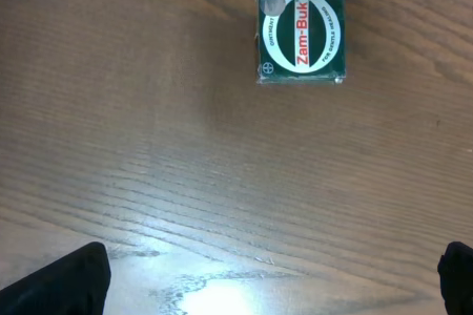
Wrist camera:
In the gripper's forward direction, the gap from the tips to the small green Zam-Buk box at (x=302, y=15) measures 7.2 inches.
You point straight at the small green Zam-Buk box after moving 0.8 inches to the right and 1.9 inches up.
